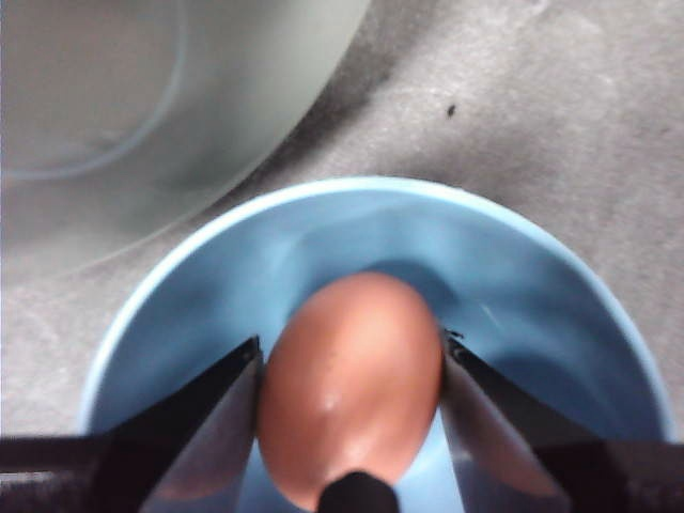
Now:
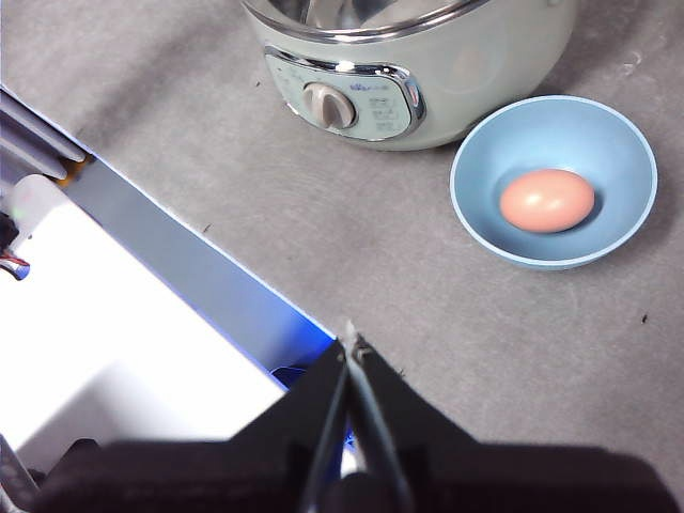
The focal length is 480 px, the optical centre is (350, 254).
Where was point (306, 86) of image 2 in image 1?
out of view
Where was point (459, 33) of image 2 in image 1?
out of view
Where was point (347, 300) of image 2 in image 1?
out of view
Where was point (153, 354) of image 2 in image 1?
out of view
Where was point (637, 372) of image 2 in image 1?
out of view
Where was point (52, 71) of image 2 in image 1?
out of view
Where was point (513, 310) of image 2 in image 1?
out of view
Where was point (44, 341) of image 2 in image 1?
out of view
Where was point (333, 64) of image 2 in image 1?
out of view
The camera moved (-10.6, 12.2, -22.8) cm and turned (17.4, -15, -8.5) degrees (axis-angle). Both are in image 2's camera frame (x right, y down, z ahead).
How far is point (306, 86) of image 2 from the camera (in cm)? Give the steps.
Same point in image 1: out of view, so can't triangulate
Depth ≈ 32.8 cm
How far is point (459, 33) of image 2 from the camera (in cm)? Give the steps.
Same point in image 1: out of view, so can't triangulate
Depth ≈ 28.1 cm
